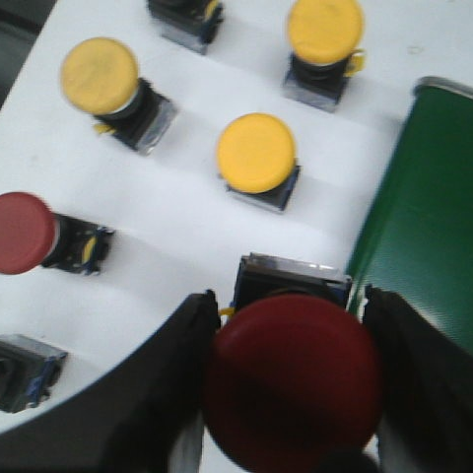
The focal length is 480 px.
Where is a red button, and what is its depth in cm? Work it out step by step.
Pixel: (15, 226)
Opposite edges: (14, 192), (14, 273)
Size in pixels = 273 - 192 = 81 px
True size ≈ 3.7 cm
Depth = focal length * true size / size in pixels = 480 * 3.7 / 81 = 21.9 cm
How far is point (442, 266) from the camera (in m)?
0.223
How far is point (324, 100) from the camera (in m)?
0.289
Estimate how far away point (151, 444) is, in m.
0.073
